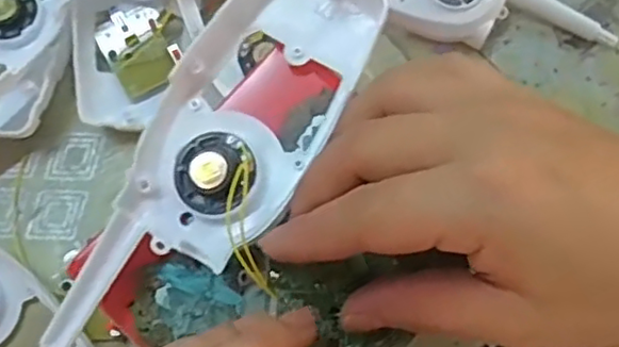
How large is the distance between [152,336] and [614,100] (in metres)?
0.241

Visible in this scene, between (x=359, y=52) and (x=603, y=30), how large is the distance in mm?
160

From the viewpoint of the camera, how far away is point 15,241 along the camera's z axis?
1.117 ft

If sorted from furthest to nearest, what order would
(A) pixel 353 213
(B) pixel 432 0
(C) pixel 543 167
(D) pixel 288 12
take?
(B) pixel 432 0 → (D) pixel 288 12 → (A) pixel 353 213 → (C) pixel 543 167

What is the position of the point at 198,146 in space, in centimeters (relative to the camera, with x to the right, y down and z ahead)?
(-3.8, -0.9, 23.5)

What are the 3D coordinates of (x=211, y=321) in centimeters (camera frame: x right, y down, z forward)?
(-3.3, 5.0, 23.3)

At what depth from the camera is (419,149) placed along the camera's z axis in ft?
0.600

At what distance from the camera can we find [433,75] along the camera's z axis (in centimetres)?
20.6

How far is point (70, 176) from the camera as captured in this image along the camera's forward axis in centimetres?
34.7

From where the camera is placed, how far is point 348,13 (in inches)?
9.60

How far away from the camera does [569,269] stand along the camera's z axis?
6.57 inches

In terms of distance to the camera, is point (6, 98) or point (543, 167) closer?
point (543, 167)

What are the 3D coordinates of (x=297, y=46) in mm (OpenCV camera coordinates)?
(-4, -46, 245)

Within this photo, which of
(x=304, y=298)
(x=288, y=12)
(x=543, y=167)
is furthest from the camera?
(x=288, y=12)

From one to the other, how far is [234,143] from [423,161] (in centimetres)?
7.7

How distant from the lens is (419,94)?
20.2cm

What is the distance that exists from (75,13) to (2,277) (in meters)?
0.131

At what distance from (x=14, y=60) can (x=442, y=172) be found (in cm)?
24.5

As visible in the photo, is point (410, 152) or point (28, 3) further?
point (28, 3)

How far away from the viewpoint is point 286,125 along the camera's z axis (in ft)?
0.799

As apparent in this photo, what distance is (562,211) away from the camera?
0.535 ft

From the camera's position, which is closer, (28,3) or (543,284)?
(543,284)

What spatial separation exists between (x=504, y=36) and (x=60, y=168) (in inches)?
9.26
